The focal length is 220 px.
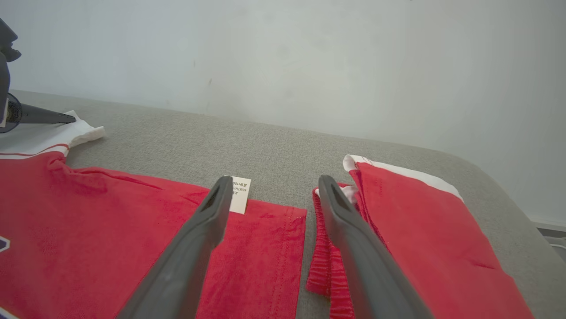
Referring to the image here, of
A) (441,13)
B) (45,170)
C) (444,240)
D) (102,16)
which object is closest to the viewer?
(444,240)

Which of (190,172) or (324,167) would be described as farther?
(324,167)

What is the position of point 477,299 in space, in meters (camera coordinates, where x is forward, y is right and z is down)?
(0.135, 0.128, 0.093)

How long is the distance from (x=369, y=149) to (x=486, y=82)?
1.044ft

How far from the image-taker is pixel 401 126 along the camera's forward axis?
48.7cm

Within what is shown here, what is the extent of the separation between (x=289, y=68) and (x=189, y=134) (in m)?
0.25

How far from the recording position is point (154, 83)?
0.50 m

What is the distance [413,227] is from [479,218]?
154 mm

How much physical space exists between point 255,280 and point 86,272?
0.11 meters

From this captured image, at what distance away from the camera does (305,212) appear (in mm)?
189

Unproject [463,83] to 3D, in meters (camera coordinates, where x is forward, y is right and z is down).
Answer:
(0.418, 0.359, -0.148)

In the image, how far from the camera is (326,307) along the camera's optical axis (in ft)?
0.48

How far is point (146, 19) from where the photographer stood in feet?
1.38

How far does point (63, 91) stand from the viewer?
542 millimetres

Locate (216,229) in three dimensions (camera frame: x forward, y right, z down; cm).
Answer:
(8.2, -2.5, 2.7)

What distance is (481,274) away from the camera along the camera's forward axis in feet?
0.52

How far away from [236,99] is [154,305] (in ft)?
1.59

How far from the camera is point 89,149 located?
9.49 inches

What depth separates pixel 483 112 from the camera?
0.45 meters

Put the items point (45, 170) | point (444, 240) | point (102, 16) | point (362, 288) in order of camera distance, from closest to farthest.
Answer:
point (362, 288)
point (444, 240)
point (45, 170)
point (102, 16)

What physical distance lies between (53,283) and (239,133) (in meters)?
0.23

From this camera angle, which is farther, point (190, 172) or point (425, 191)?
point (190, 172)

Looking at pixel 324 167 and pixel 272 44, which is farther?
pixel 272 44
